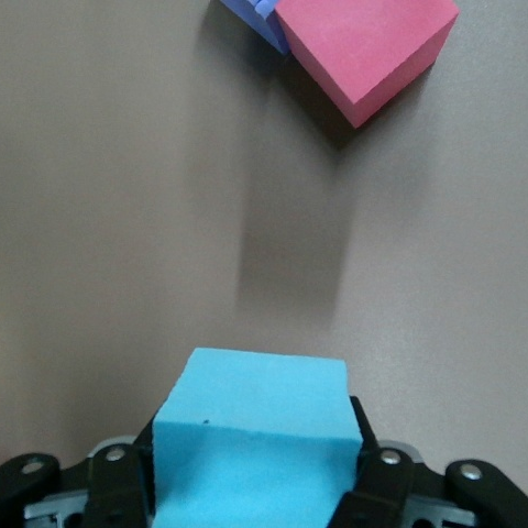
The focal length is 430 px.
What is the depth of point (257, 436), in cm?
11.8
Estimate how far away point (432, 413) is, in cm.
27.3
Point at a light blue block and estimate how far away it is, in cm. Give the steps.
Location: (256, 435)
Endpoints: (154, 438), (361, 438)
Size in the image = 361 − 154 = 207 px
Actual size ≈ 5.8 cm
Depth = focal length × actual size ÷ size in the image = 430 × 5.8 ÷ 207 = 12.0 cm
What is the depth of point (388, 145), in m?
0.253
